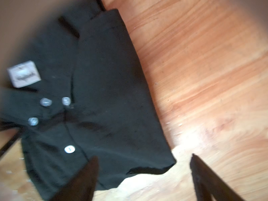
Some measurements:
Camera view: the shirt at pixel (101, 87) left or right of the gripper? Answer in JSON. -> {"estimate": "left"}
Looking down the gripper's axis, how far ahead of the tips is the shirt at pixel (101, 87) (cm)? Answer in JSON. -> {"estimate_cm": 9.3}
